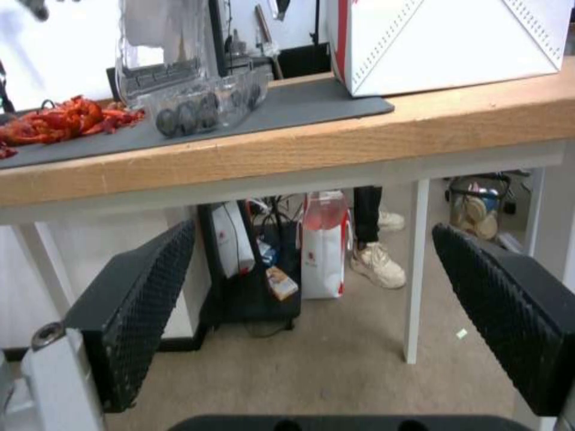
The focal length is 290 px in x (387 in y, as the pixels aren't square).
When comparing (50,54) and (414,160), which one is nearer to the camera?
(414,160)

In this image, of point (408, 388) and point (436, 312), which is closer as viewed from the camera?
point (408, 388)

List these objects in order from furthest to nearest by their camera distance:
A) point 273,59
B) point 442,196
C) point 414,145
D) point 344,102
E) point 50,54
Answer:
point 273,59
point 442,196
point 50,54
point 344,102
point 414,145

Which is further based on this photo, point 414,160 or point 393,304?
point 393,304

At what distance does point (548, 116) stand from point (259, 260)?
1041mm

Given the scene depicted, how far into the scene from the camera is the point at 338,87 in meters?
0.404

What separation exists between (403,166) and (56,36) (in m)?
1.050

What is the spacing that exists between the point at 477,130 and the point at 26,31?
1.159 metres

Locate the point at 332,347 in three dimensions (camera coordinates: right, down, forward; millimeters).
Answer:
(161, 366, 1084)

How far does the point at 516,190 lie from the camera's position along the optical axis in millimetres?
1737

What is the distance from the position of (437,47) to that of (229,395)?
97.4 centimetres

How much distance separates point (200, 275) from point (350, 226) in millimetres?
694

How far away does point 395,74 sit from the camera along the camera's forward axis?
0.959ft

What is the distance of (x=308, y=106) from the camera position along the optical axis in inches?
11.90

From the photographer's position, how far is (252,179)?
0.237 meters

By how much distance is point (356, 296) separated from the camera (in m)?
1.282

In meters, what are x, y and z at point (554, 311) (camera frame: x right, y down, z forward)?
(0.066, 0.018, 0.072)

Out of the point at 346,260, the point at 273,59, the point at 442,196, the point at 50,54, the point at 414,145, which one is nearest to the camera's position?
the point at 414,145

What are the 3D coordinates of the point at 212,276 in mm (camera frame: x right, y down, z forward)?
(-325, 190, 1235)

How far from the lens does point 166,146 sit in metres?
0.247

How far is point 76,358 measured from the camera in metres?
0.060

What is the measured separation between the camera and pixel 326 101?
1.036ft

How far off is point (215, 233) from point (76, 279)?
53.7cm
